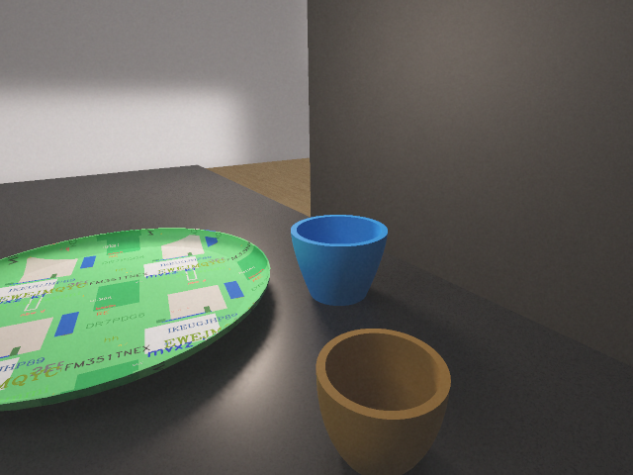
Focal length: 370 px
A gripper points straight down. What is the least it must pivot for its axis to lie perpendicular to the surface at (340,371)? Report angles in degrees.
83°
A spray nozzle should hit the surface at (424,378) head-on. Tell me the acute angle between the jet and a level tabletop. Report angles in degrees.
6°
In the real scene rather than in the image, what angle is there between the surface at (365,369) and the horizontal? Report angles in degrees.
80°
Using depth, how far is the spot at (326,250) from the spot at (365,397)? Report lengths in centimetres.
10.3 centimeters
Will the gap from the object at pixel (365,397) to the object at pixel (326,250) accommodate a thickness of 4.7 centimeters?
yes
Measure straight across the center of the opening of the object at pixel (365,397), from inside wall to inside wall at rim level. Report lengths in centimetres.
4.8 centimeters
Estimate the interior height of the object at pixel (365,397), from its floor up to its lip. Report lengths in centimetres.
3.9 centimeters
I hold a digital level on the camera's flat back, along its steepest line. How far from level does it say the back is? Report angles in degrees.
70°
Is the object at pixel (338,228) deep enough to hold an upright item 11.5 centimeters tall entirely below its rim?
no
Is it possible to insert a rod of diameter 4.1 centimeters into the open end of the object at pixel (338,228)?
yes
